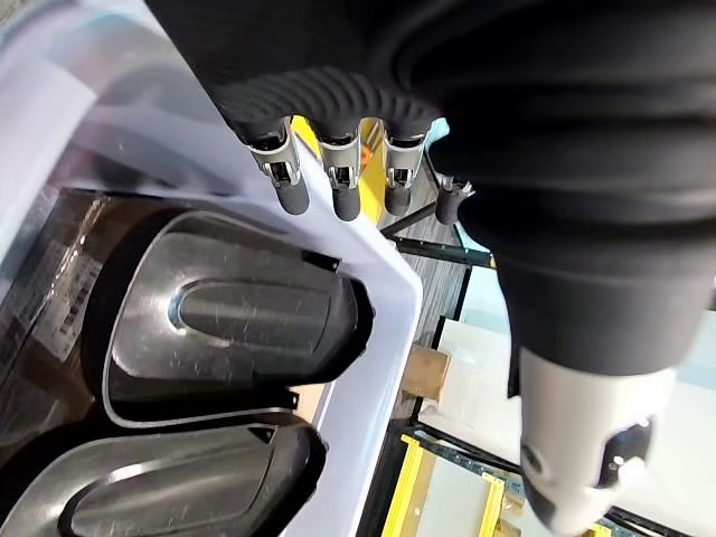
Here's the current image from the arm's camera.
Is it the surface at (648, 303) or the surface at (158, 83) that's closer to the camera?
surface at (648, 303)
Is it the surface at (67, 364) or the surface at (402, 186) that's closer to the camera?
surface at (402, 186)
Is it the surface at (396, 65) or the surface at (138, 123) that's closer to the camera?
surface at (396, 65)
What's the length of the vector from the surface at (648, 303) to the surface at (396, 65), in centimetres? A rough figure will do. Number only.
5
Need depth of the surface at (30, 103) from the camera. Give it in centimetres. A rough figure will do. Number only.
10
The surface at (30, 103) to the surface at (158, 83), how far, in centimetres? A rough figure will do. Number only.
5
